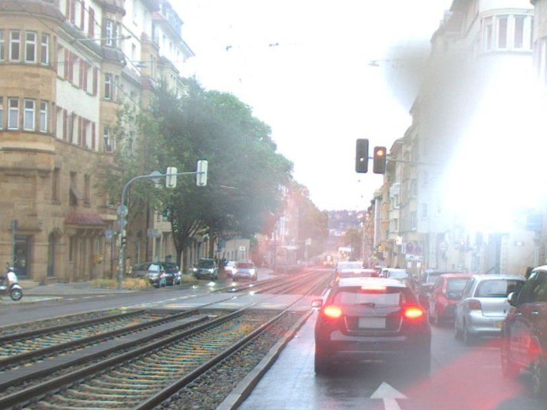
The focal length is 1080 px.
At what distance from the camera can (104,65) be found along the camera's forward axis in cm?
7022

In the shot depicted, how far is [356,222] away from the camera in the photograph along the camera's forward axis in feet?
51.4

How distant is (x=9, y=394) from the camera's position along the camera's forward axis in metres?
13.3

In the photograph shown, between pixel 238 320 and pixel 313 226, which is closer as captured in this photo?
pixel 313 226

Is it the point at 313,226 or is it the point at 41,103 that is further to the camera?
the point at 41,103

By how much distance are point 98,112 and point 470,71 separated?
23.3 m

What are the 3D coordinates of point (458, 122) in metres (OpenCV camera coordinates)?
(12.01, -5.15, 69.63)

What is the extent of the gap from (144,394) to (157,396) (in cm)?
24

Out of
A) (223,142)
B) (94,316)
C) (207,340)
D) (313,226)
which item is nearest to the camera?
(313,226)

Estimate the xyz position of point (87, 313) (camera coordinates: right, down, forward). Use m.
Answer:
(-5.25, 2.95, 31.25)

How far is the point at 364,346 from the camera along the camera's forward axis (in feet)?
50.6

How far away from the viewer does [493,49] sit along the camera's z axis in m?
55.4

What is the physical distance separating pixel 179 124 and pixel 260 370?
63.9m

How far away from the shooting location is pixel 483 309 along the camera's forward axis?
22602 millimetres

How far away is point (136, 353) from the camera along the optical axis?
18.8 meters

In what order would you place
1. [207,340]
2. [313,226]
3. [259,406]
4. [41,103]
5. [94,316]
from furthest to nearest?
[41,103]
[94,316]
[207,340]
[313,226]
[259,406]

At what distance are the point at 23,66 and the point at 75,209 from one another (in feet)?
34.4

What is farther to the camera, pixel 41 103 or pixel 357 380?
pixel 41 103

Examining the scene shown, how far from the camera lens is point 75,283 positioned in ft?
210

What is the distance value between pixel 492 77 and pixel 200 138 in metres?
29.4

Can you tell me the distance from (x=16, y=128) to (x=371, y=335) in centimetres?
4396

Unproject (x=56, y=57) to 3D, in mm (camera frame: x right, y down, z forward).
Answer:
(-11229, -7268, 58341)

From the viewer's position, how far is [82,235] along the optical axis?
65.1 m
